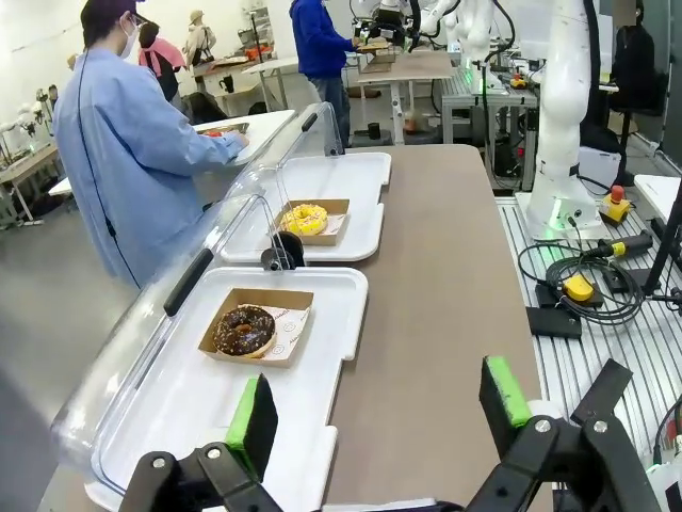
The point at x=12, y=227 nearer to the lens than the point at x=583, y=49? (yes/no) no
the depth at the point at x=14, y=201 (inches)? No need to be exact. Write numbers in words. one hundred thirty-three inches
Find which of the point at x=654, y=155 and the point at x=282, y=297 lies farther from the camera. the point at x=654, y=155
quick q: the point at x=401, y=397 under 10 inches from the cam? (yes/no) no
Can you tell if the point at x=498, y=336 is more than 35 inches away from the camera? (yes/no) no
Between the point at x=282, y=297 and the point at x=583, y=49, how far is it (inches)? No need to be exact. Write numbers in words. thirty inches
